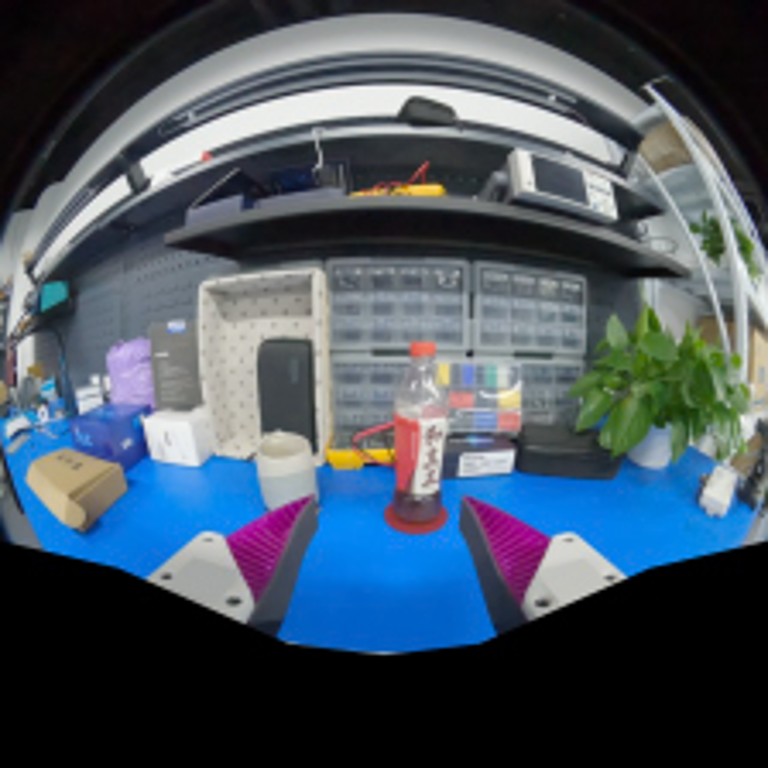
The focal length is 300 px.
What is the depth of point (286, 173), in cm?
50.9
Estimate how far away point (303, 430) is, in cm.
51.6
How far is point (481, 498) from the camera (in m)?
0.420
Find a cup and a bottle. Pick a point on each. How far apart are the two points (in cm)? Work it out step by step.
Cup: at (286, 471), depth ≈ 33.5 cm
Bottle: at (420, 402), depth ≈ 32.5 cm
Difference in the image plane ≈ 17.8 cm
Depth difference = 33.5 - 32.5 = 1.0 cm
Total distance = sqrt(difference in the image plane^2 + depth difference^2) = sqrt(17.8^2 + 1.0^2) = 17.8 cm
